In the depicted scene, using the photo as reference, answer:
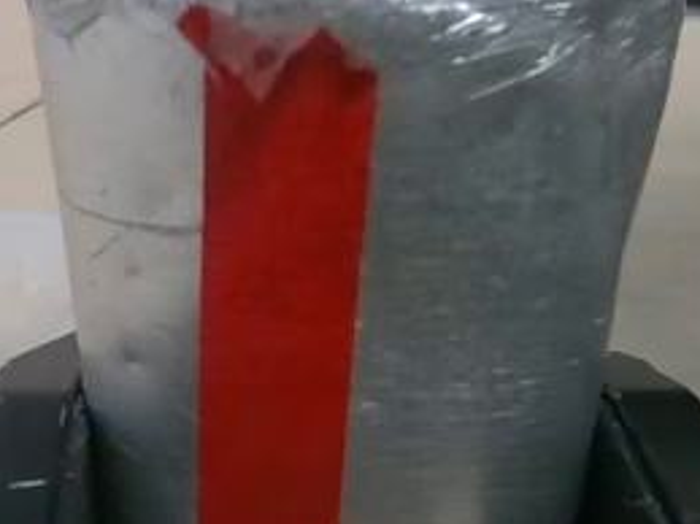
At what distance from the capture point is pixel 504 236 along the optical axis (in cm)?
6.5

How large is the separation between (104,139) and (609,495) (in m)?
0.044

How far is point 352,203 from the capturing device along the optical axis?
0.206 ft

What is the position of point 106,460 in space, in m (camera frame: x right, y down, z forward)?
(-0.018, 0.015, 0.077)

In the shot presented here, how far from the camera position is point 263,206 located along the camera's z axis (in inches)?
2.47

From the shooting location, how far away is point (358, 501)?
70 mm

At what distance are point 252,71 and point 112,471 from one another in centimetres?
3.3

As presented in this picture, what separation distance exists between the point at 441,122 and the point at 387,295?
1.1 cm

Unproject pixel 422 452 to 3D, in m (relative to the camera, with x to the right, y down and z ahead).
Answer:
(0.005, 0.012, 0.069)

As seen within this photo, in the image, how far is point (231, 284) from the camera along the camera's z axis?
6.4cm

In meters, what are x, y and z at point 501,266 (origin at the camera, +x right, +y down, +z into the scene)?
(0.009, 0.000, 0.066)

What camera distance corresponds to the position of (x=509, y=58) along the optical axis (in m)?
0.062

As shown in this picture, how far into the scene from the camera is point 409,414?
0.222 feet

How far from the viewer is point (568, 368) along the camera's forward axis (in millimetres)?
72

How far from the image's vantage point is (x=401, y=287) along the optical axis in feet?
0.212
